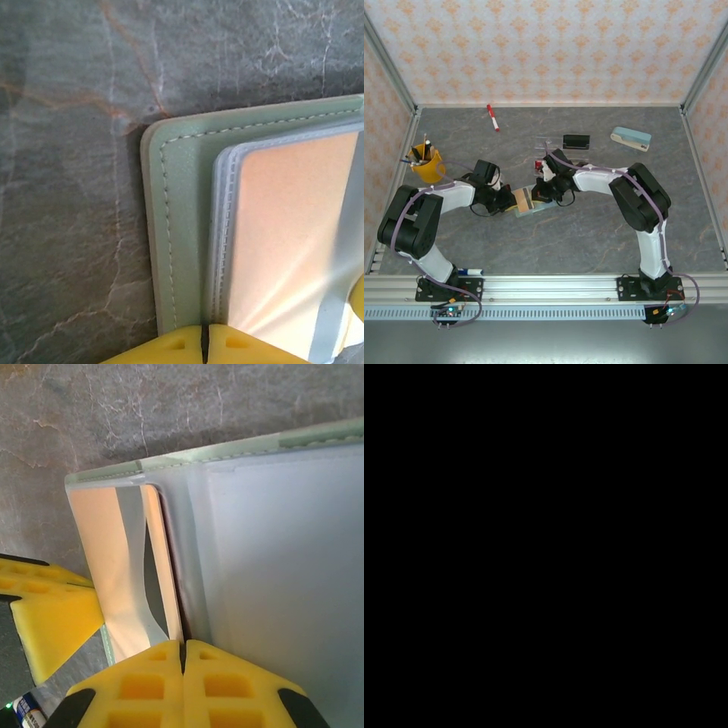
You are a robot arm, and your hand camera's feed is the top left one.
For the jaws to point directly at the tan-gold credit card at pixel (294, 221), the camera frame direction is up.
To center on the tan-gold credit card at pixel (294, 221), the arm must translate right.
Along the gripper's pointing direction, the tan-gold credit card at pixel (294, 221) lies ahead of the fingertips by 7 mm.
